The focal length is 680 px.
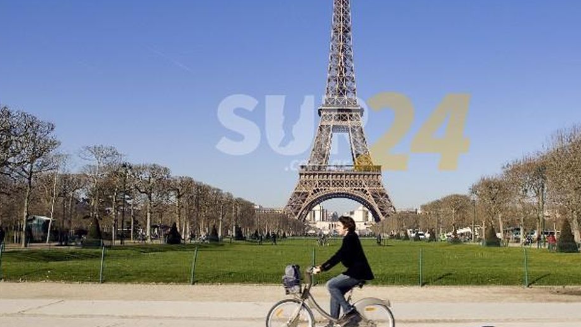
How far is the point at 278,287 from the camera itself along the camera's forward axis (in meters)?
20.8

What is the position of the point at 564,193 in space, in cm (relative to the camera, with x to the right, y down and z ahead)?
(2316, 260, 5599)

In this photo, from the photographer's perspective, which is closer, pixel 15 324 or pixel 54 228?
pixel 15 324

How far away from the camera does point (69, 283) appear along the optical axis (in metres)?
22.2

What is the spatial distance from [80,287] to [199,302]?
553 cm

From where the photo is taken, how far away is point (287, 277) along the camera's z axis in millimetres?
10565

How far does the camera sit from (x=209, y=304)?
16.3 metres

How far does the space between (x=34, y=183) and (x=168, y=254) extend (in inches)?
1476

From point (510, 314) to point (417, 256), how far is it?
28356mm

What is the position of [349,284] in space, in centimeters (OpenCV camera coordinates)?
(91, 187, 1057)

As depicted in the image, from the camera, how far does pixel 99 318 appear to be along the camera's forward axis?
14.0 metres

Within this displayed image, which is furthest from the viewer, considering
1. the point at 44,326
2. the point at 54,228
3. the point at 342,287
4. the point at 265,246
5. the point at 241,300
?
the point at 54,228

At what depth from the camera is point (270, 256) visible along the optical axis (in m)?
42.8

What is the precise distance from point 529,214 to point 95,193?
48.0 m

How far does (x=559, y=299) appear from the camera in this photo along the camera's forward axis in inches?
696

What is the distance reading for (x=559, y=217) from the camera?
7584 cm

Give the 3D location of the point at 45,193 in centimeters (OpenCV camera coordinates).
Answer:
(-2739, 328, 7892)

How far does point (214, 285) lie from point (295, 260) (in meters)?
16.7

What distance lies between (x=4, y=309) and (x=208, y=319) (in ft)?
15.3

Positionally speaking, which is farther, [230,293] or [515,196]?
[515,196]

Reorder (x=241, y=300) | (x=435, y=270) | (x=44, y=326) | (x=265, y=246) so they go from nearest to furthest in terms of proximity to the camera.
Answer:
(x=44, y=326)
(x=241, y=300)
(x=435, y=270)
(x=265, y=246)

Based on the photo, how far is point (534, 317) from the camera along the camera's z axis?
1407 cm

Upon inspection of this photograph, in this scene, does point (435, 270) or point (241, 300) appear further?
point (435, 270)
